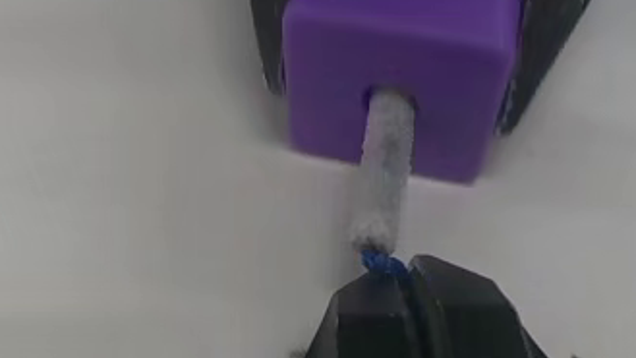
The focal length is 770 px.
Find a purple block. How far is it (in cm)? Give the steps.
Location: (404, 4)
Edges: (288, 5), (514, 49)
Apparent size = √((514 − 288)² + (49 − 5)²) = 230 px
True size ≈ 2.8 cm
Depth = focal length × true size / apparent size = 770 × 2.8 / 230 = 9.4 cm
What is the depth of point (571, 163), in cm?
11.6
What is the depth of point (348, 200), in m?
0.111
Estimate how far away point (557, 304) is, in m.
0.103
